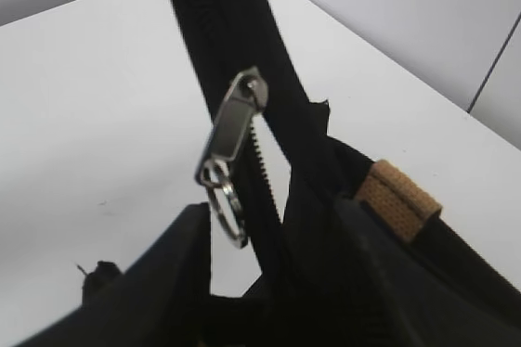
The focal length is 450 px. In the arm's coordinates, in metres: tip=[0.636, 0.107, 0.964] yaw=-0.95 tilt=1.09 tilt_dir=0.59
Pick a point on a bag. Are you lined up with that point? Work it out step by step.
Bag: pixel (371, 294)
Going straight down, the gripper lands: below the image
Error right in the image ≈ 0.016 m
Error up in the image ≈ -0.025 m, after correcting for the viewing angle (in raw pixels, the point is above the landing spot)
Image right, in the arm's axes = (cos(yaw), sin(yaw)) = (cos(-0.95), sin(-0.95)) = (0.582, -0.813)
Image up, in the arm's axes = (-sin(yaw), cos(yaw)) = (0.813, 0.582)
Move = error right × image right + error up × image up = 0.016 × (0.582, -0.813) + (-0.025) × (0.813, 0.582) = (-0.011, -0.028) m
New position = tip + move = (0.636, 0.107) + (-0.011, -0.028) = (0.625, 0.079) m
Distance to move = √((-0.011)² + (-0.028)²) = 0.030 m
Lined up (within 0.02 m)? 0.030 ≥ 0.02, so no
